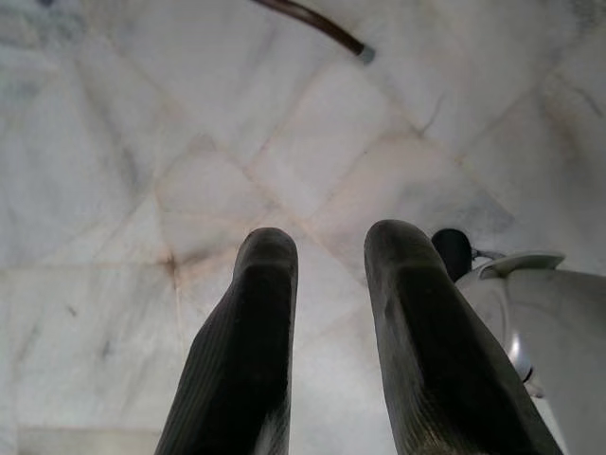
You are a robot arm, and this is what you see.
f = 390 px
1. I want to know how far the surface at (579,109) is from the camera.
59 cm.
2. Where along the depth axis is the surface at (276,43), counting from the camera?
66 cm.
3. Please verify whether the lens is less than 40 cm from the surface at (195,315). Write 1 for yes and 0 for no.
0
4. From where this photo was taken, how far away is the surface at (138,270)?
70 cm.
5. hey which is further back, the surface at (54,384) or the surface at (425,146)
The surface at (54,384).
6. Please tell me the depth of the surface at (582,22) as seen from the camera.
59 cm.
